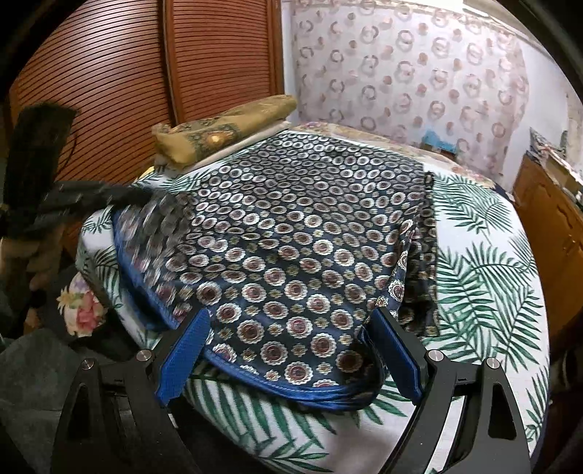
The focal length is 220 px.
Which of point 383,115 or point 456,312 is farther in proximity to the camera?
point 383,115

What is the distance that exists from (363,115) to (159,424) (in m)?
2.296

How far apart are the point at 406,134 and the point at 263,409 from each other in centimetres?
219.6

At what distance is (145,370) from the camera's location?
0.063 meters

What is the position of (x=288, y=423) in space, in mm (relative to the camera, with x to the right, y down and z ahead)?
(-3, 117, 126)

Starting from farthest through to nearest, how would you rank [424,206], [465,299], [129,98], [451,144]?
[451,144]
[129,98]
[424,206]
[465,299]

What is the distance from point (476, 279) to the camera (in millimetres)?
205

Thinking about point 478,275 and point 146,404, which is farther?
point 478,275

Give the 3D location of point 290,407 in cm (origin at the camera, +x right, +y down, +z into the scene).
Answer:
(-0.2, 10.9, 13.5)

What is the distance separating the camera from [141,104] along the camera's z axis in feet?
2.146

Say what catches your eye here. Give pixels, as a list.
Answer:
- patterned cloth (291, 233)

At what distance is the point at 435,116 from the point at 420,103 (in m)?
0.174

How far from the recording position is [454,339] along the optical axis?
0.529 ft

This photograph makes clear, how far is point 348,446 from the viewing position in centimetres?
11.0

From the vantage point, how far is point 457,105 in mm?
1297

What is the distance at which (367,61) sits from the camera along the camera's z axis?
4.871 feet

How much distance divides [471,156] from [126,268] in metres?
2.270

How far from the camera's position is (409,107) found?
61.52 inches
